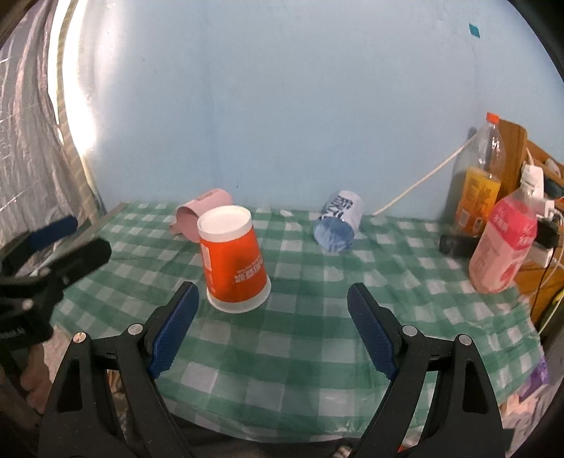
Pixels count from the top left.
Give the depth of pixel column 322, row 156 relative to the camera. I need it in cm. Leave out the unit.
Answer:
40.0
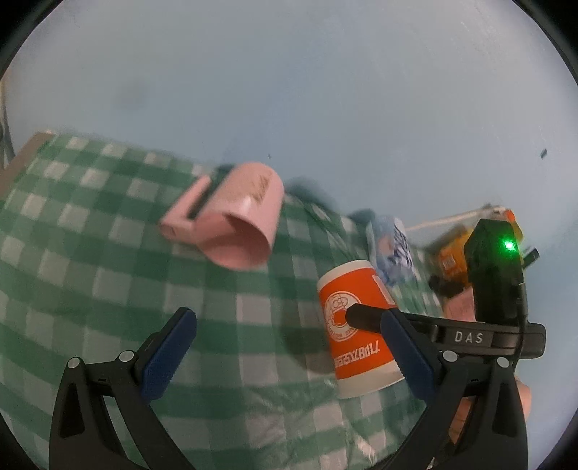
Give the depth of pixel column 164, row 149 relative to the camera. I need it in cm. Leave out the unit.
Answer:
25.2
